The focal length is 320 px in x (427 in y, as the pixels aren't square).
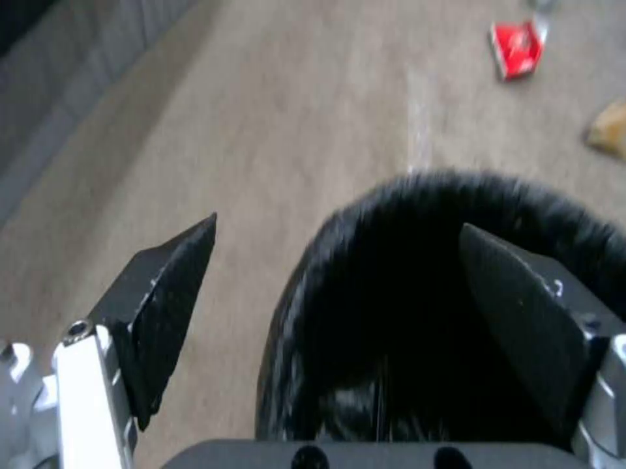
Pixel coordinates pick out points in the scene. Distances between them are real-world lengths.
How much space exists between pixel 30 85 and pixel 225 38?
36.7cm

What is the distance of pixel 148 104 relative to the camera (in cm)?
60.1

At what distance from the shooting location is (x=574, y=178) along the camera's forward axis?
0.625 meters

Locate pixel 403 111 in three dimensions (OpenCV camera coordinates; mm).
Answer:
(188, -193, 664)

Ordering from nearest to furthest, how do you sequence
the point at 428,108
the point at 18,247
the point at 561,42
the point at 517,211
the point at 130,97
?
the point at 517,211, the point at 18,247, the point at 130,97, the point at 428,108, the point at 561,42

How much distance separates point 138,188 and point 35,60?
7.49 inches

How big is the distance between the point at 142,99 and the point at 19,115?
18.8 centimetres

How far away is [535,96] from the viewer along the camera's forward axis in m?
0.720

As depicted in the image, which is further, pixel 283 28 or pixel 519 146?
pixel 283 28

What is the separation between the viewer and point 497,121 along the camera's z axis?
2.214 ft

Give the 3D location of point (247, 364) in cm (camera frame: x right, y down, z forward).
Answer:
(-8.9, 13.3, 43.3)

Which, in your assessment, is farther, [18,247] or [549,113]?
[549,113]

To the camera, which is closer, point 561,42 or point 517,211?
point 517,211

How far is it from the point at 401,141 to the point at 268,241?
12.12 inches

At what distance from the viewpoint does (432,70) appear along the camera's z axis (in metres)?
0.728

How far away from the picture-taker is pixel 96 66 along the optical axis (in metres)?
0.565

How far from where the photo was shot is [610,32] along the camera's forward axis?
0.858 m

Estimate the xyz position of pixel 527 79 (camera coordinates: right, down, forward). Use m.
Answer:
(0.503, -0.273, 0.743)

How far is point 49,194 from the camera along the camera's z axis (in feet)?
1.647

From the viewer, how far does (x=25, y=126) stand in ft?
1.559

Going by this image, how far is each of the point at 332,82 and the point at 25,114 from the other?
0.527 metres

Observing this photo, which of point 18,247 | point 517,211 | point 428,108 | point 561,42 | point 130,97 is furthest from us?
point 561,42

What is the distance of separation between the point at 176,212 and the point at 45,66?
0.252 metres
